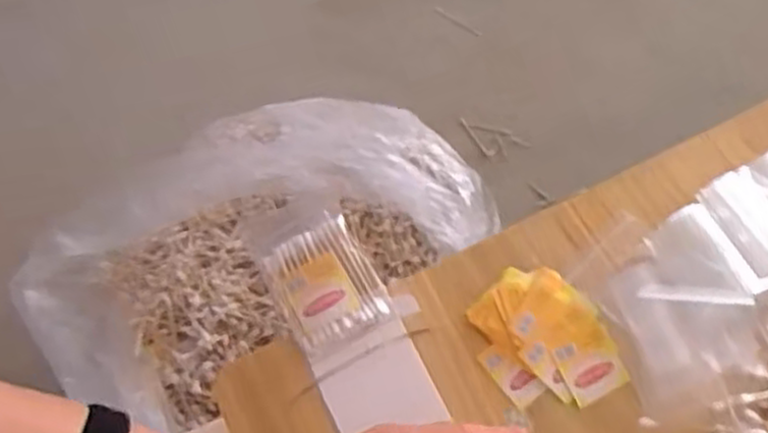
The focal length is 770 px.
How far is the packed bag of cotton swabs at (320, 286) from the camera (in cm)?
47.7
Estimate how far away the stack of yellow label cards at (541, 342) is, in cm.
46.9
